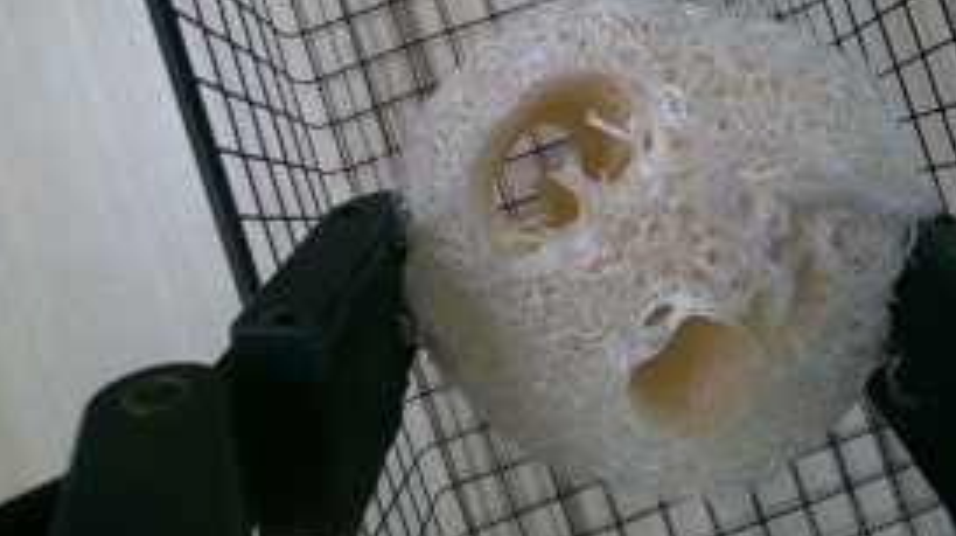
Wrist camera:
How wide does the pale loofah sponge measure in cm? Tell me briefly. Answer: The real-world width of the pale loofah sponge is close to 5.5 cm.
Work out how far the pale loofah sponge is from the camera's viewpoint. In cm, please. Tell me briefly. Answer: The pale loofah sponge has a depth from the camera of 8.0 cm.
